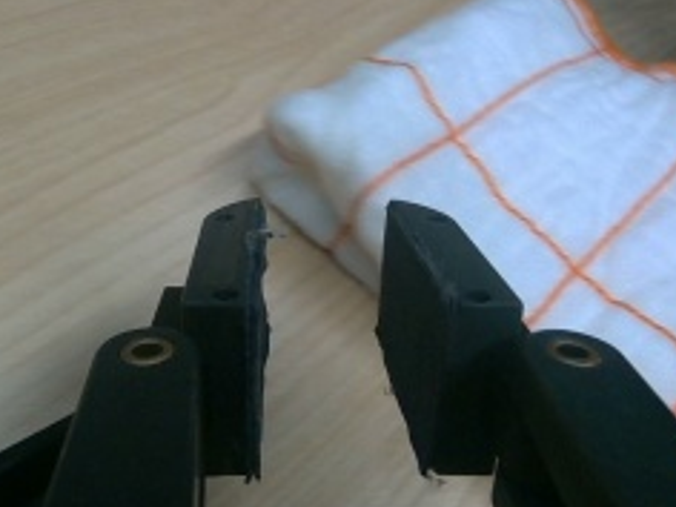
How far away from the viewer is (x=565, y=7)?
7.83 inches

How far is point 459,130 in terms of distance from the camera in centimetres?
16.0

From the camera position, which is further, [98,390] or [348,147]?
[348,147]

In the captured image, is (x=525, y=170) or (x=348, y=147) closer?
(x=348, y=147)

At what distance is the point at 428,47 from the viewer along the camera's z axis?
0.554 ft

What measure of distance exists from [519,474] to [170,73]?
0.493 feet

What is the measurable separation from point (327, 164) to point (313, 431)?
2.33 inches

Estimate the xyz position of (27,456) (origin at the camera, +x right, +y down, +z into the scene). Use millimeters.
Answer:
(-34, 22, 65)

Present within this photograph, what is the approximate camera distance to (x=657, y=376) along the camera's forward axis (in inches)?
5.69

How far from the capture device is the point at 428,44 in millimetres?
170

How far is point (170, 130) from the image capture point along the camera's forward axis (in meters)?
0.169

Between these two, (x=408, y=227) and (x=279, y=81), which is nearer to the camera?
(x=408, y=227)

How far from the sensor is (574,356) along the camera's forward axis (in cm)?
7.7

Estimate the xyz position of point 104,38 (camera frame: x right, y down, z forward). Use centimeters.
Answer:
(-7.2, -6.6, 18.2)

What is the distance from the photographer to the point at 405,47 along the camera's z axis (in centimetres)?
16.8

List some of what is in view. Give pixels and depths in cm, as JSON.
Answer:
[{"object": "cloth", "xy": [574, 193], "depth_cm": 16.7}]

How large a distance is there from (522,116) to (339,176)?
6.0 centimetres

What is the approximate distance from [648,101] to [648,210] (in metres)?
0.037
